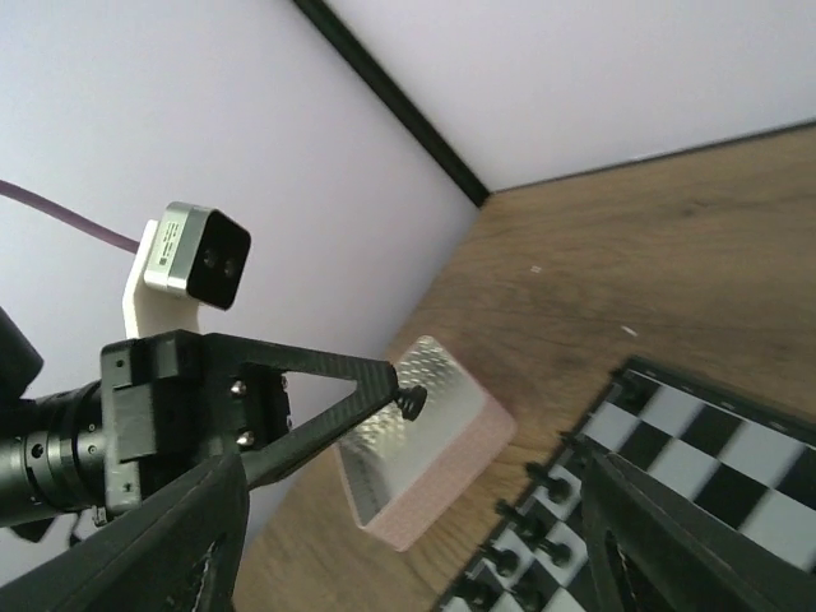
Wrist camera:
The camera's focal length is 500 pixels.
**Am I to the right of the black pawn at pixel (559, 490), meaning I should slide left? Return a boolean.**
false

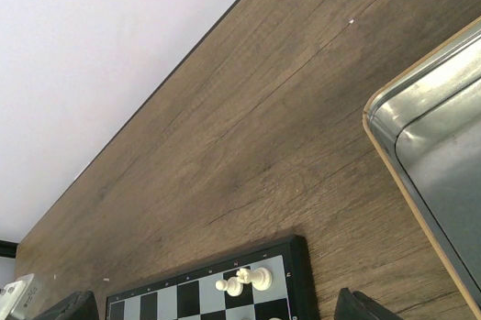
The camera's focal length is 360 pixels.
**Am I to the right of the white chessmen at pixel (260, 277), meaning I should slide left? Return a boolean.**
false

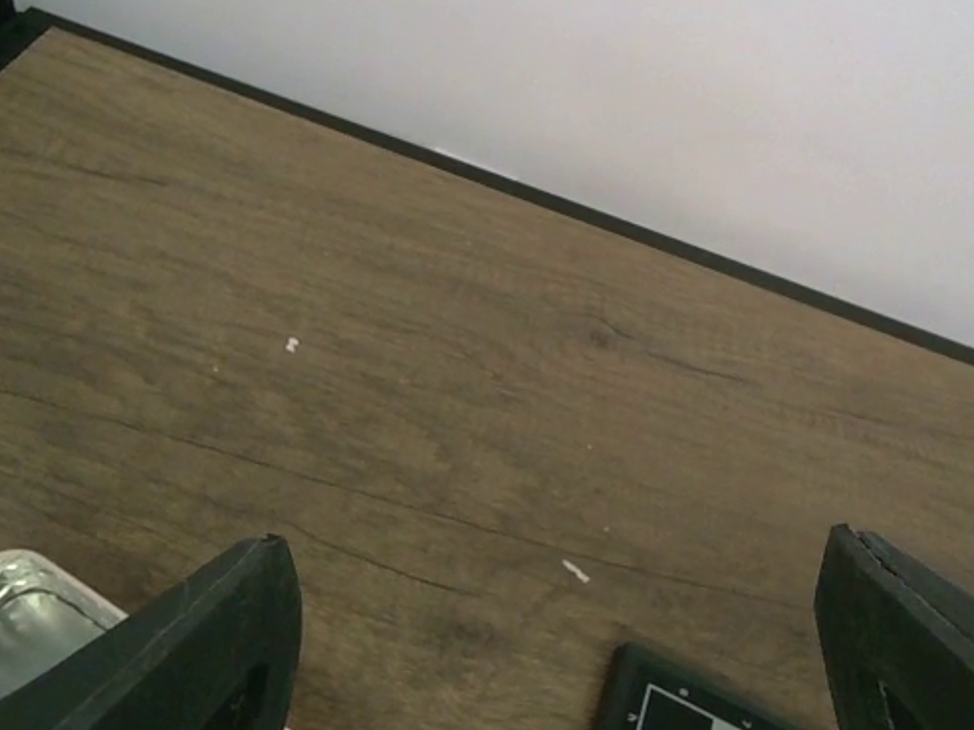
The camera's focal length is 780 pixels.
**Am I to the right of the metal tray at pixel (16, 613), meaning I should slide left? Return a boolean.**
true

